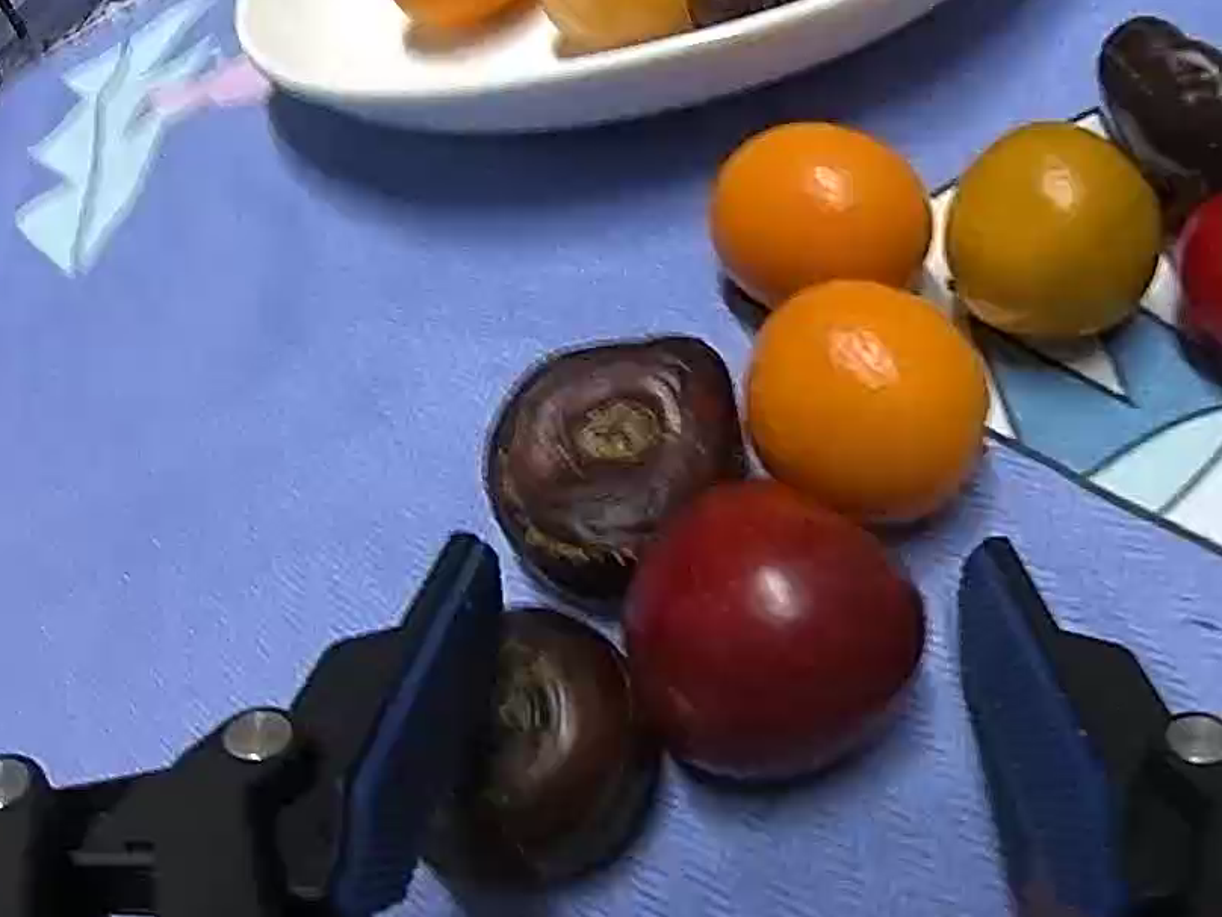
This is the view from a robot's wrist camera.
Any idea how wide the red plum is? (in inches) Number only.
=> 1.4
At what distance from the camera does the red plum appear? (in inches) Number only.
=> 4.0
